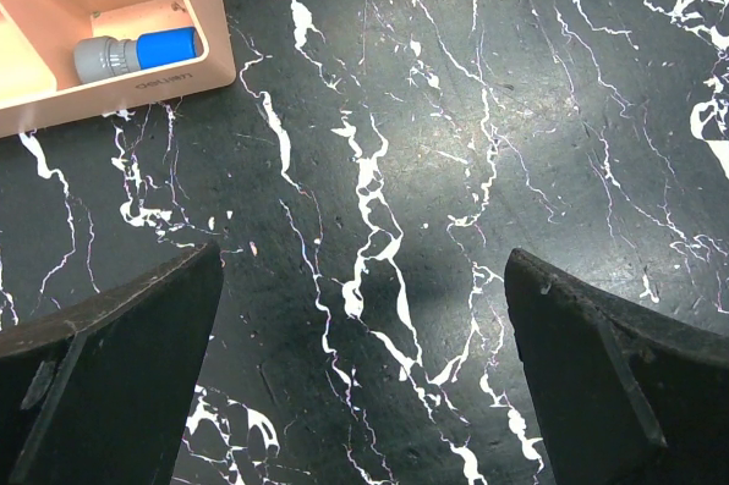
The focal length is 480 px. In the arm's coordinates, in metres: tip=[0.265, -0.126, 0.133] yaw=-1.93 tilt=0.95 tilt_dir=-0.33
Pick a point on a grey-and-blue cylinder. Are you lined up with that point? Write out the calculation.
Grey-and-blue cylinder: pixel (102, 59)
Going straight down, the gripper lands at: (375, 248)
Error right in the picture ≈ -0.143 m
Error up in the picture ≈ 0.100 m
Picture right, in the arm's axes = (cos(yaw), sin(yaw)) = (cos(-1.93), sin(-1.93)) = (-0.352, -0.936)
Picture up, in the arm's axes = (-sin(yaw), cos(yaw)) = (0.936, -0.352)
Move = error right * picture right + error up * picture up = -0.143 * (-0.352, -0.936) + 0.100 * (0.936, -0.352) = (0.144, 0.099) m
New position = tip + move = (0.265, -0.126) + (0.144, 0.099) = (0.409, -0.027) m
Distance to move = sqrt(0.144^2 + 0.099^2) = 0.175 m
Lined up (within 0.02 m)? 0.175 >= 0.02, so no
